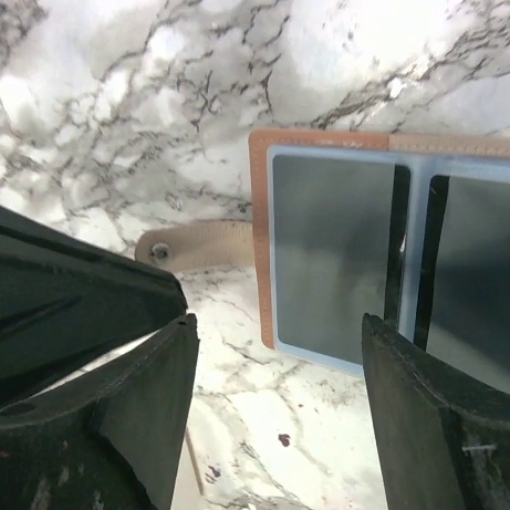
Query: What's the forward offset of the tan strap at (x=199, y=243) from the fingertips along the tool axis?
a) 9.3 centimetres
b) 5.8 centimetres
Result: b) 5.8 centimetres
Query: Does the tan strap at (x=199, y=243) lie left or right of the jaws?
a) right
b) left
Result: b) left
